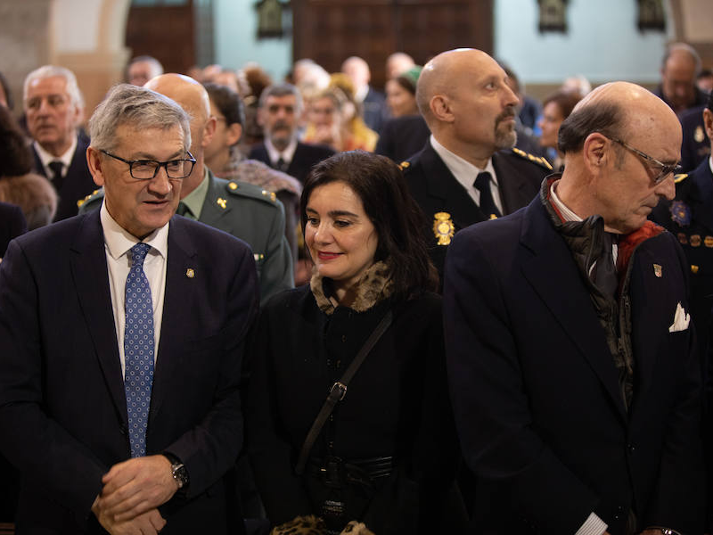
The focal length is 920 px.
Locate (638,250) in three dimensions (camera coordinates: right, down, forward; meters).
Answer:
(0.69, -0.04, 2.26)

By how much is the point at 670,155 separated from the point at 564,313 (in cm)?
46

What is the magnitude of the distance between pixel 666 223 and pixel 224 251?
164 centimetres

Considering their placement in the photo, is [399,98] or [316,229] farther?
[399,98]

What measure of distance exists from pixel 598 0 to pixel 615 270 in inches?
480

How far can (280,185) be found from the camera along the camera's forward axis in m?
3.92

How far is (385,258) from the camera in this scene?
8.09 ft

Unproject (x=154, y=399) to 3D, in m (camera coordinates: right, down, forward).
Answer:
(-0.49, 0.32, 2.24)

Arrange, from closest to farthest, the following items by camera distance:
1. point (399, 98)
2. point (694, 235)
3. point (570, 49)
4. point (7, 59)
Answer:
point (694, 235), point (399, 98), point (7, 59), point (570, 49)

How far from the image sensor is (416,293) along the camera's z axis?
245 centimetres

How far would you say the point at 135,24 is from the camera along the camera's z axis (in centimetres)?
1401

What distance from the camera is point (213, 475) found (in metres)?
2.26

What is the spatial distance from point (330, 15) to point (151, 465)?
1223cm

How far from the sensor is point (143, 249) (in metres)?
2.33

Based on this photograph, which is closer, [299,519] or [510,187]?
[299,519]

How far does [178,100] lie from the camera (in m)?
3.19

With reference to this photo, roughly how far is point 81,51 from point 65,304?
1082 cm

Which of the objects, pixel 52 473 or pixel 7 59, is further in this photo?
pixel 7 59

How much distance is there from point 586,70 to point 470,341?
475 inches

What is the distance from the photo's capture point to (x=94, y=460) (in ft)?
7.14

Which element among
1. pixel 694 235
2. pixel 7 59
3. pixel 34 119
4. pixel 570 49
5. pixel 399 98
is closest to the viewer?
pixel 694 235

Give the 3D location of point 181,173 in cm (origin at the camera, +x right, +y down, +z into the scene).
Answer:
(-45, -24, 235)

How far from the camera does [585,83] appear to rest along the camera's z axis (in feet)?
28.1
